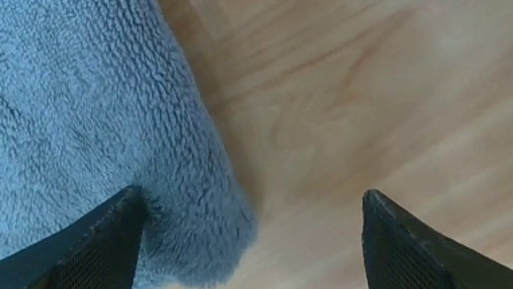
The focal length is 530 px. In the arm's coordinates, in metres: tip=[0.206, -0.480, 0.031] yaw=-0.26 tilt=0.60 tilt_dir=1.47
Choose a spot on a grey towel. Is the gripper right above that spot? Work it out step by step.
Grey towel: pixel (6, 82)
Spot straight below the gripper: (251, 204)
Error right in the image ≈ -0.065 m
Error up in the image ≈ 0.034 m
Image right, in the arm's axes = (cos(yaw), sin(yaw)) = (cos(-0.26), sin(-0.26)) = (0.966, -0.257)
Image up, in the arm's axes = (-sin(yaw), cos(yaw)) = (0.257, 0.966)
Move = error right × image right + error up × image up = -0.065 × (0.966, -0.257) + 0.034 × (0.257, 0.966) = (-0.054, 0.050) m
Target = tip + move = (0.206, -0.480) + (-0.054, 0.050) = (0.152, -0.430) m
Length of the move = √((-0.054)² + 0.050²) = 0.074 m
Lined up (within 0.02 m)? 0.074 ≥ 0.02, so no
